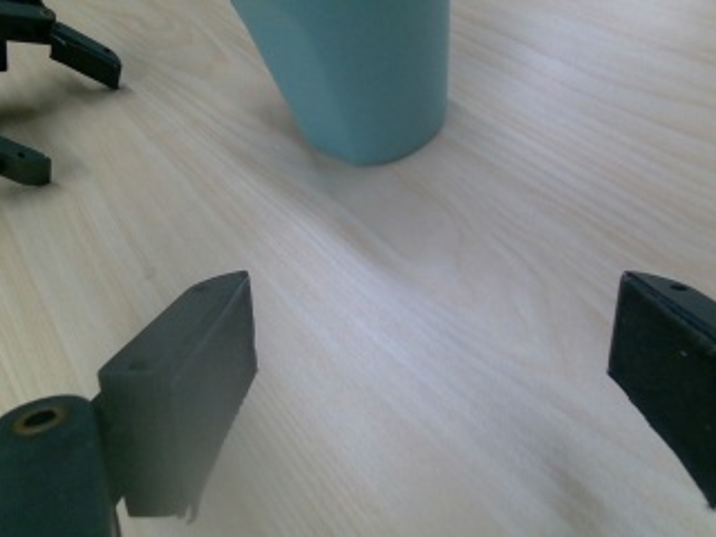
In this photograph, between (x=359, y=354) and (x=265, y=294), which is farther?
(x=265, y=294)

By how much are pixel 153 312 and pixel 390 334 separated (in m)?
0.100

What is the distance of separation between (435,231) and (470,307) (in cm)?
3.8

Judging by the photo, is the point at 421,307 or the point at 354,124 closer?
the point at 421,307

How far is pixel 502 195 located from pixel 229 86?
0.183 meters

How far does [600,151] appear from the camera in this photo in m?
0.199

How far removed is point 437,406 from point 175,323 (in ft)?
0.327

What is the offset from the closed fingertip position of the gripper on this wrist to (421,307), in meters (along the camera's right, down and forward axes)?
(0.007, 0.006, 0.065)

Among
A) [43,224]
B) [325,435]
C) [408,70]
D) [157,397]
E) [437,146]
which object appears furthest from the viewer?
[43,224]

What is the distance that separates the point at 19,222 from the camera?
26.0 cm

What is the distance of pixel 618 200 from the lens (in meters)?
0.183

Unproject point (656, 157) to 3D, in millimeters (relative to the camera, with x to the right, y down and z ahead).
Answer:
(122, -45, 190)

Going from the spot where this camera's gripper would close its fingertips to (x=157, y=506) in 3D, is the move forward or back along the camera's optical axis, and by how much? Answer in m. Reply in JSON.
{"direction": "back", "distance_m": 0.041}

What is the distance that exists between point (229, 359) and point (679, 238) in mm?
163

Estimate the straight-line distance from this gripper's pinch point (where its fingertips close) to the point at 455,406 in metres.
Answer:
0.057

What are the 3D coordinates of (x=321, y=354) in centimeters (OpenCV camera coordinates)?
(-1.3, 3.1, 17.5)

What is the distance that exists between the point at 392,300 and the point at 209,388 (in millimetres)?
108

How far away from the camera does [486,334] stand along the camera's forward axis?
164mm

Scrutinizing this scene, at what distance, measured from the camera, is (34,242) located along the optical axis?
248 mm

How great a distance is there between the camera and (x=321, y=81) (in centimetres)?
18.5

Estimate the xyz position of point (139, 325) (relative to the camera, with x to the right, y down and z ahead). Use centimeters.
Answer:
(-8.7, 2.3, 20.1)

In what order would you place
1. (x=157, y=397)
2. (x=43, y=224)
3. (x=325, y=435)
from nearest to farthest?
(x=157, y=397), (x=325, y=435), (x=43, y=224)

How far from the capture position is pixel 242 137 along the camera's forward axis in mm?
260

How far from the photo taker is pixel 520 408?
14.8cm

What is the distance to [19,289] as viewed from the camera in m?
0.231

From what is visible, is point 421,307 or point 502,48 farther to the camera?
point 502,48

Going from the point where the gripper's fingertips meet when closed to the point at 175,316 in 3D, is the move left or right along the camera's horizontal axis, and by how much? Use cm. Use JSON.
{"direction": "left", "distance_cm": 4.6}
